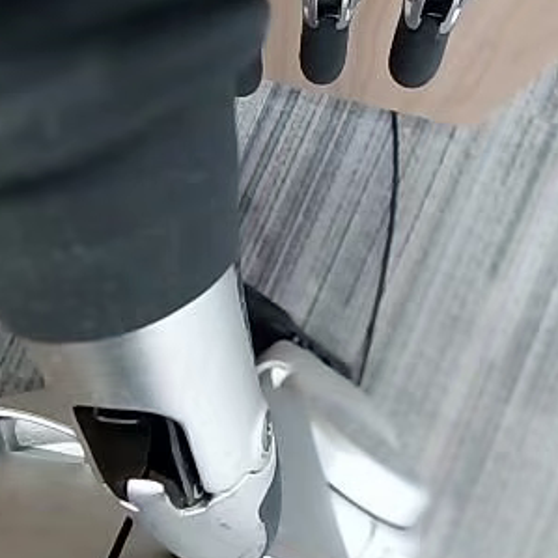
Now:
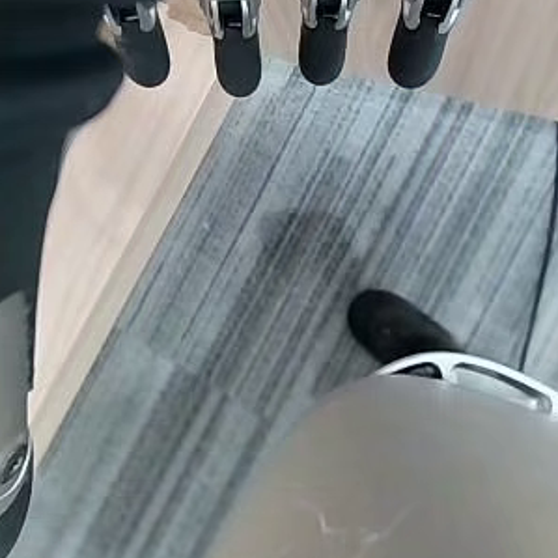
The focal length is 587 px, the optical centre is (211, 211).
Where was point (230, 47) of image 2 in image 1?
moved
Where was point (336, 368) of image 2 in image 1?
hidden
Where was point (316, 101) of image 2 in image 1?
hidden
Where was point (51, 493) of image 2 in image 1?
out of view
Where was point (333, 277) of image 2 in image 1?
hidden
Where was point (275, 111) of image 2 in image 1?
hidden
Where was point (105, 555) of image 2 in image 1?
out of view
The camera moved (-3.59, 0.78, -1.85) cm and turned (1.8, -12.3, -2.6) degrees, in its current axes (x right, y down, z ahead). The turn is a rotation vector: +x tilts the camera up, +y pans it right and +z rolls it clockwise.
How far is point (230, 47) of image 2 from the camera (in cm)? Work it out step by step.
Same point in image 1: it moved, so can't triangulate
Depth by eye ≈ 18.6 cm
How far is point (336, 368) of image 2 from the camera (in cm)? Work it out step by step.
Same point in image 1: hidden, so can't triangulate
Depth by eye ≈ 58.5 cm
